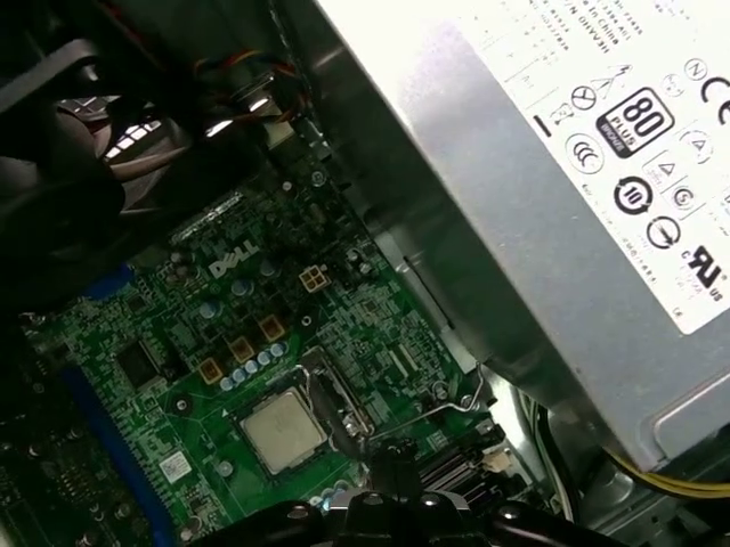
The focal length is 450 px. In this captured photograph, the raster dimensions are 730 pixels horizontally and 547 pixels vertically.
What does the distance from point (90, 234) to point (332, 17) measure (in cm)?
10.8

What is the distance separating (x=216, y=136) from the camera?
19.2cm

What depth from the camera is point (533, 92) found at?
80 mm

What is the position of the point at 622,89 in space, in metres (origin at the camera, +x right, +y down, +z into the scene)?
(0.046, -0.034, 0.080)

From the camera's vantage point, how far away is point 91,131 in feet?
0.452

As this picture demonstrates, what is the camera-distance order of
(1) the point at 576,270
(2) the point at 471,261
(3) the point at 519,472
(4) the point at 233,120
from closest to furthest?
1. (1) the point at 576,270
2. (2) the point at 471,261
3. (4) the point at 233,120
4. (3) the point at 519,472

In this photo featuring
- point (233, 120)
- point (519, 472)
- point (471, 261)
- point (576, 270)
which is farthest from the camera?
point (519, 472)

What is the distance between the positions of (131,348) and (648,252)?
224mm

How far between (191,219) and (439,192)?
0.175m

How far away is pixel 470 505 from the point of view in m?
0.206

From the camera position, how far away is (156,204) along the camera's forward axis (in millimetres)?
168

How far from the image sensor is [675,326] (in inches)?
3.05

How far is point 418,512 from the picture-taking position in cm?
10.0

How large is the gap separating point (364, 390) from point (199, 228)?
116 mm

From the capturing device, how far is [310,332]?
222mm

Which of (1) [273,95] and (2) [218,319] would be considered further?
(2) [218,319]

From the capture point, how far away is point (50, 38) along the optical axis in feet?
0.286

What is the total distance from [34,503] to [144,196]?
4.77 inches

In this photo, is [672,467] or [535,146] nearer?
[535,146]

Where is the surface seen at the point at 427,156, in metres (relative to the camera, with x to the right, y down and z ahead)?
(0.011, -0.022, 0.081)

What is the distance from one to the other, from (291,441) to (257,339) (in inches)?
2.04

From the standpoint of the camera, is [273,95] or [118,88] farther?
[273,95]

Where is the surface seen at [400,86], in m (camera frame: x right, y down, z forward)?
(0.007, -0.035, 0.082)
